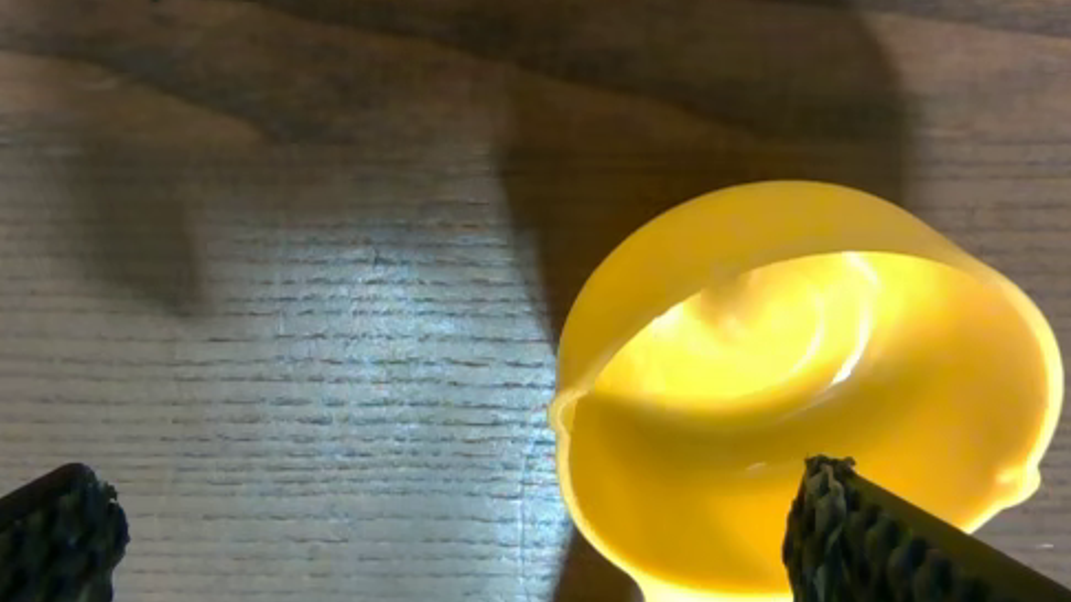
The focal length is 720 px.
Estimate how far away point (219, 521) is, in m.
0.14
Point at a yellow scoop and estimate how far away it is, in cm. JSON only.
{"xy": [794, 331], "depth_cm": 11.8}
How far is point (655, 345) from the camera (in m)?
0.12
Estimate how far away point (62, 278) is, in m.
0.12
